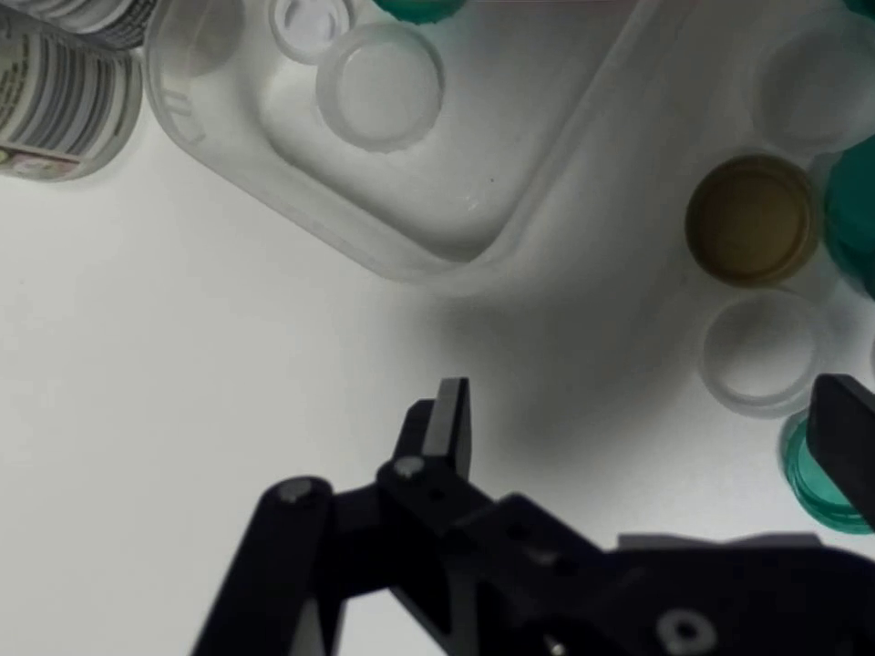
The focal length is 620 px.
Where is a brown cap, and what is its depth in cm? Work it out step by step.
Position in the image: (752, 220)
Endpoints: (749, 154), (753, 287)
Apparent size = √((753 - 749)² + (287 - 154)²) = 133 px
True size ≈ 4.1 cm
Depth = focal length · true size / apparent size = 620 · 4.1 / 133 = 19.1 cm
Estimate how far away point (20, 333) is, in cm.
25.0
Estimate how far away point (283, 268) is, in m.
0.227
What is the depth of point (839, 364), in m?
0.197
